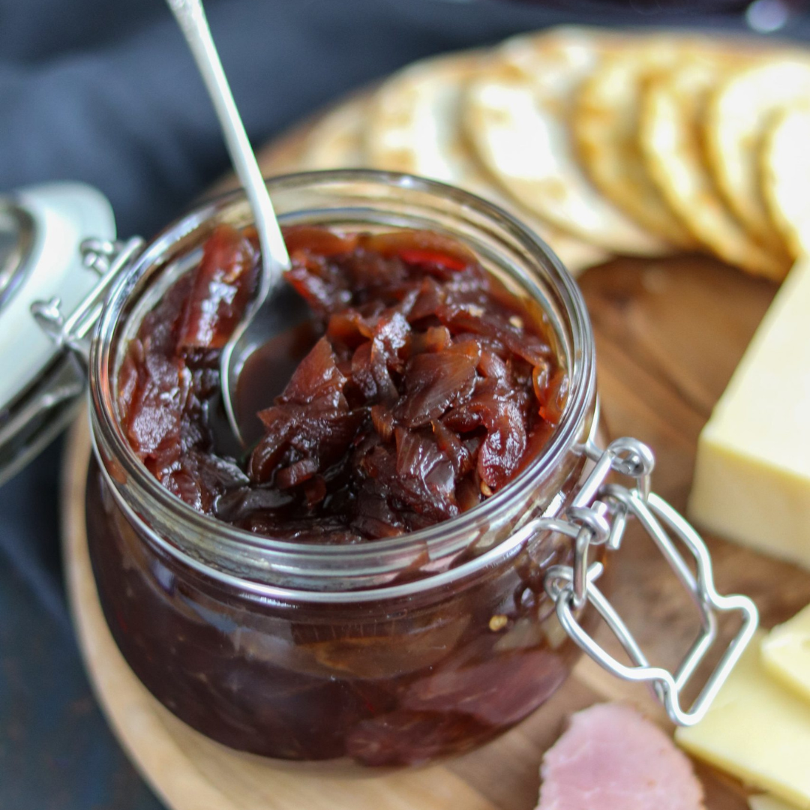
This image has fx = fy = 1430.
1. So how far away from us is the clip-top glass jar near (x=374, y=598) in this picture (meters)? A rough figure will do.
About 0.25 m.
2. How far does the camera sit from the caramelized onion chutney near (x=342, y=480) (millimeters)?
Depth: 265 mm.
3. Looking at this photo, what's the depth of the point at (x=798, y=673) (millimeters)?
294 mm.
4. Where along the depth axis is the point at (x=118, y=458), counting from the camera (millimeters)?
About 252 mm.
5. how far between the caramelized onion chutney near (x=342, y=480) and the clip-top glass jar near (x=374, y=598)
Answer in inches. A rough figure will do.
Roughly 1 in in a straight line.
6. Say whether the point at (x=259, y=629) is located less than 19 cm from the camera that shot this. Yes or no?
no
